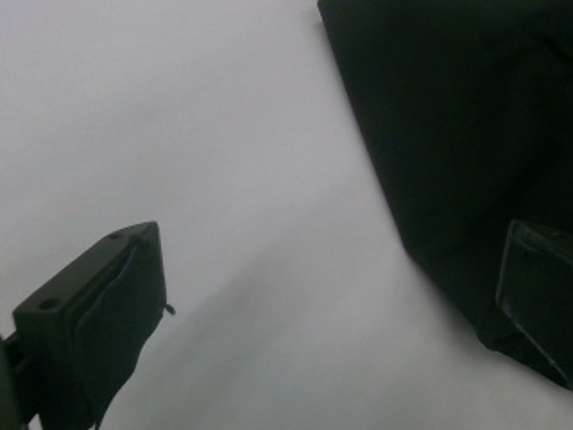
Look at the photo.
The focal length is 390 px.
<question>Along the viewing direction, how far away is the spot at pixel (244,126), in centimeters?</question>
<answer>about 17.8 cm</answer>
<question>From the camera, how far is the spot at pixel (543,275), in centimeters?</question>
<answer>about 7.8 cm</answer>
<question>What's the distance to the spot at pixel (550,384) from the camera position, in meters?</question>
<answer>about 0.147 m</answer>
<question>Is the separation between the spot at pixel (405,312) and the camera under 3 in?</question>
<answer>nope</answer>
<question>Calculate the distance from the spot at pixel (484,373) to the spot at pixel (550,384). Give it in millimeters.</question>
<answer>about 27 mm</answer>
